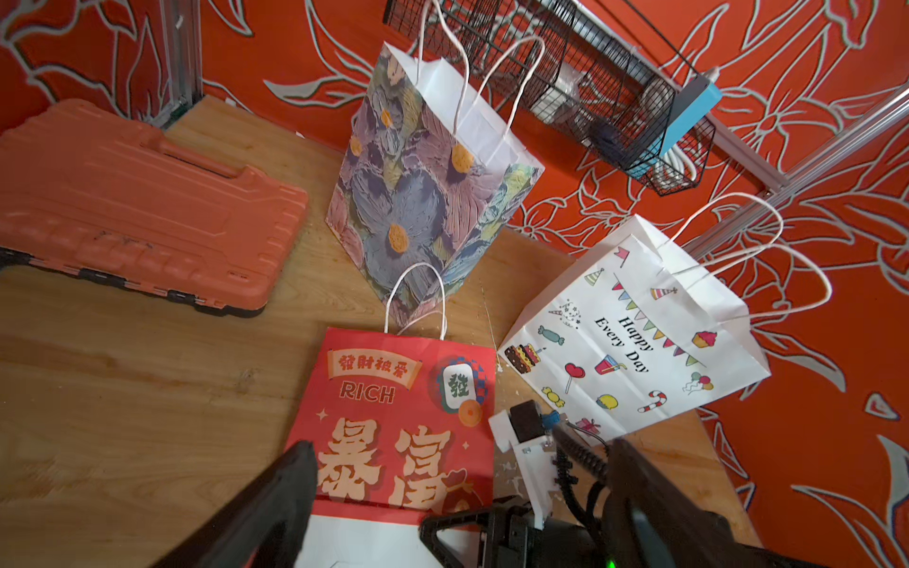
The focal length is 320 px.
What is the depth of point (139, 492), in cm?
25.8
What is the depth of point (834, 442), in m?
0.59
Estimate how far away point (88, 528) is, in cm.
23.7
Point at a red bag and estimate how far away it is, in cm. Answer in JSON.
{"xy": [396, 405], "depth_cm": 33.8}
